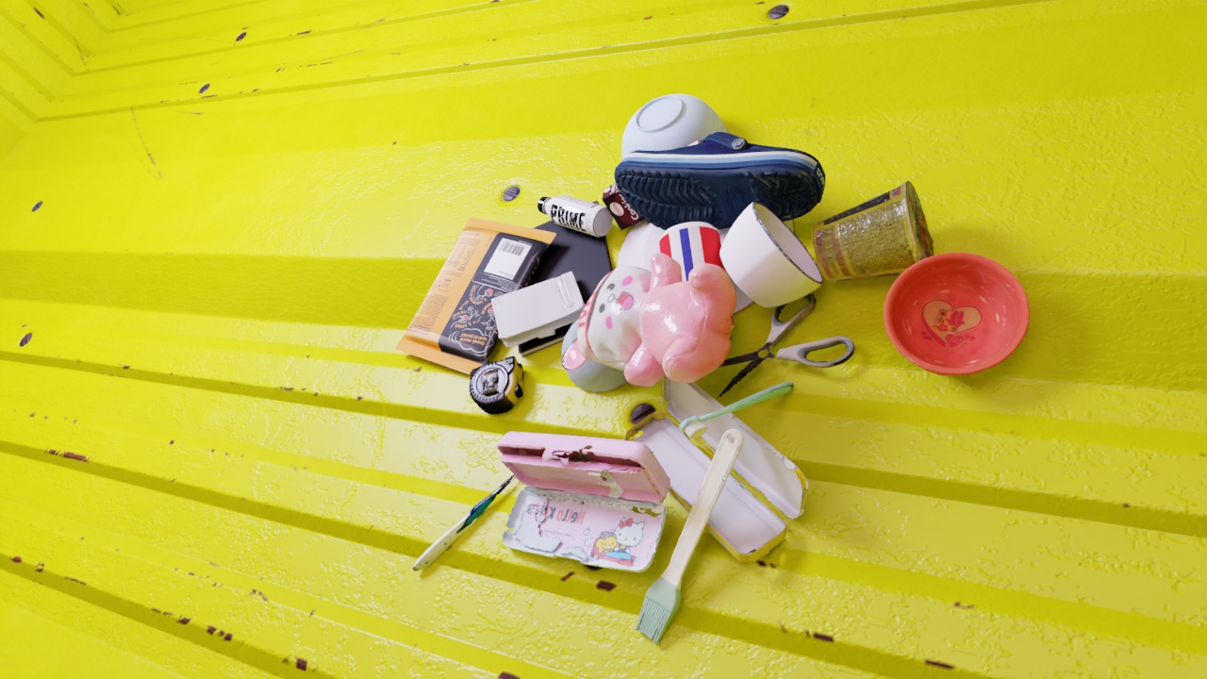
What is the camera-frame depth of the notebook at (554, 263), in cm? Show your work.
Opposite edges: (549, 221), (528, 354)
Physical size parallel to the image plane ≈ 17.8 cm
Size in pixels = √((549 - 528)² + (354 - 221)²) = 135 px
Focal length ≈ 870 px
Distance from the camera = focal length · physical size / size in pixels = 870 · 17.8 / 135 = 114.7 cm
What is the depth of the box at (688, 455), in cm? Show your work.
Opposite edges: (641, 403), (779, 544)
Physical size parallel to the image plane ≈ 19.7 cm
Size in pixels = √((779 - 641)² + (544 - 403)²) = 197 px
Distance from the camera = focal length · physical size / size in pixels = 870 · 19.7 / 197 = 87.0 cm
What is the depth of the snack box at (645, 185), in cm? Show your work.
Opposite edges: (602, 193), (697, 192)
Physical size parallel to the image plane ≈ 12.1 cm
Size in pixels = √((697 - 602)² + (193 - 192)²) = 95 px
Distance from the camera = focal length · physical size / size in pixels = 870 · 12.1 / 95 = 110.8 cm
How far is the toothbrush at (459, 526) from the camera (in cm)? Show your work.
Opposite edges: (413, 570), (514, 477)
Physical size parallel to the image plane ≈ 15.7 cm
Size in pixels = √((514 - 413)² + (570 - 477)²) = 137 px
Distance from the camera = focal length · physical size / size in pixels = 870 · 15.7 / 137 = 99.7 cm
